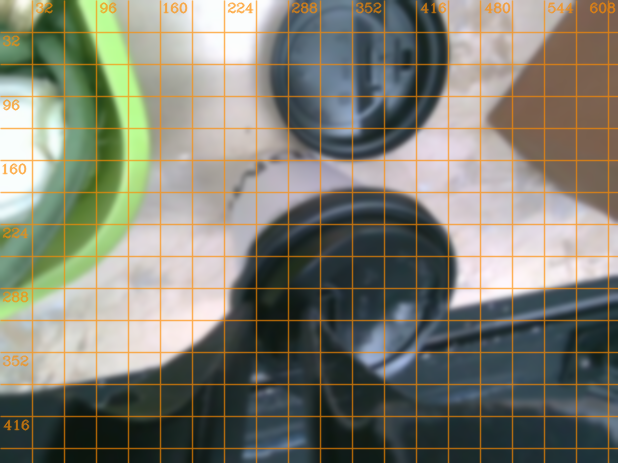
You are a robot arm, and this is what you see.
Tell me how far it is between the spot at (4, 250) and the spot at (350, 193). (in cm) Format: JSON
{"answer_cm": 11}
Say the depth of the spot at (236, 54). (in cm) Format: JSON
{"answer_cm": 21}
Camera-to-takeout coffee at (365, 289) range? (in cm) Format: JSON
{"answer_cm": 15}
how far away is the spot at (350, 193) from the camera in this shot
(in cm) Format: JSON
{"answer_cm": 14}
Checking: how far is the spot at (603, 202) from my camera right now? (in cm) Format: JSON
{"answer_cm": 26}
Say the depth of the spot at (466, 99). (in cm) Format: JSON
{"answer_cm": 27}
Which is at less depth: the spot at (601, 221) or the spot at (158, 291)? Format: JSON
{"answer": "spot at (158, 291)"}
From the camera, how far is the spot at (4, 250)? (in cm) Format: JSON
{"answer_cm": 13}
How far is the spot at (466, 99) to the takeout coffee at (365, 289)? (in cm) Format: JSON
{"answer_cm": 17}
